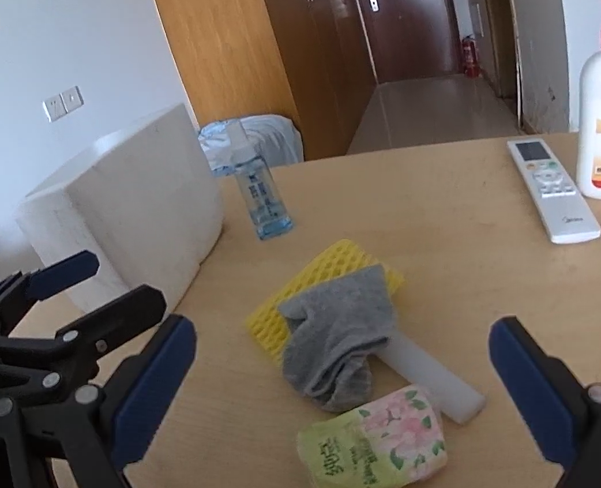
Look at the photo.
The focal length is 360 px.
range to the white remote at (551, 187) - 262 mm
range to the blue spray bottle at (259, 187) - 352 mm
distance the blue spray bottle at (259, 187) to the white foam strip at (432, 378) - 244 mm
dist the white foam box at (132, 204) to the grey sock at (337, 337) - 210 mm
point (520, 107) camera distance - 1839 mm
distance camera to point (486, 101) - 2456 mm
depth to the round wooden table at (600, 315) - 173 mm
